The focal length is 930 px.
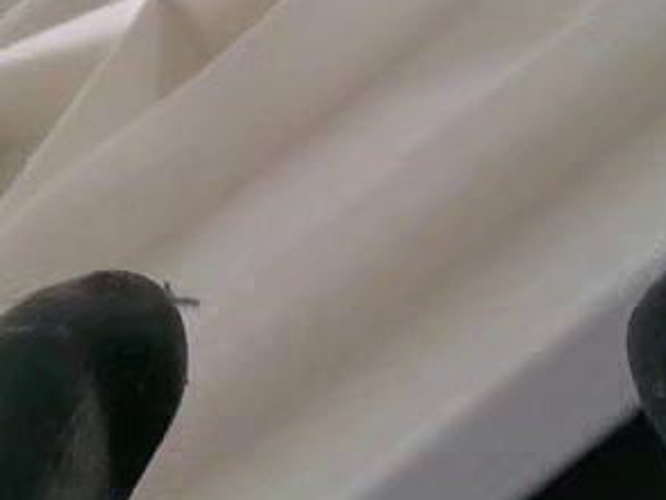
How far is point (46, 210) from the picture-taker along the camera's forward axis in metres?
0.213

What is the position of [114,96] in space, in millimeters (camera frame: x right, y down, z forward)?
(-54, -38, 232)

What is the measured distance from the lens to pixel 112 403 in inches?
3.24

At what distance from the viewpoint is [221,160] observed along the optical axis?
0.729ft

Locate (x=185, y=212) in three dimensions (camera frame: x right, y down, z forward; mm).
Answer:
(-35, -9, 223)

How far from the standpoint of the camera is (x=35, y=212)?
21.2 cm

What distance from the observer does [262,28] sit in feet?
0.708

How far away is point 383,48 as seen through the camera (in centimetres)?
22.6

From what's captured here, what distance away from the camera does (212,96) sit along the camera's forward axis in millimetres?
217

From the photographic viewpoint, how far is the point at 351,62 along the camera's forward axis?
0.224 m

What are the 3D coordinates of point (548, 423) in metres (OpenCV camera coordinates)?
(0.036, 0.029, 0.155)

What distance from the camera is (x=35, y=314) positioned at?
0.082m
